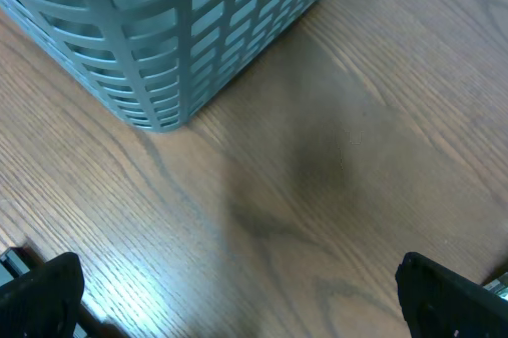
**Question:** Tell me the sideways offset of the basket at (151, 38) relative to the end effector.
**Answer:** 41 mm left

**Question:** Checking: how far is the basket from my camera right now?
**Answer:** around 158 mm

